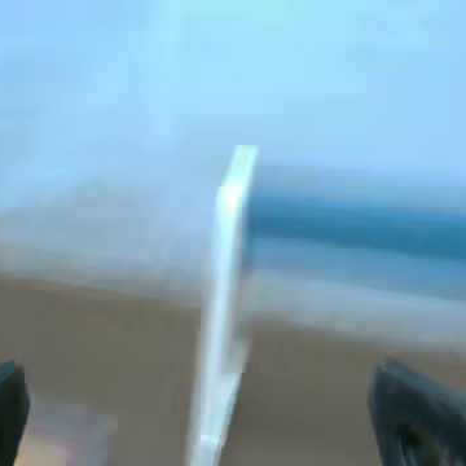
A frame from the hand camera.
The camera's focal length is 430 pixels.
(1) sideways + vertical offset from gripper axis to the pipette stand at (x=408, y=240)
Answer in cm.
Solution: Move 16.9 centimeters to the right and 9.5 centimeters down.
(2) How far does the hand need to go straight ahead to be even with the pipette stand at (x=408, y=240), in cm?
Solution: It's 23.6 centimeters.
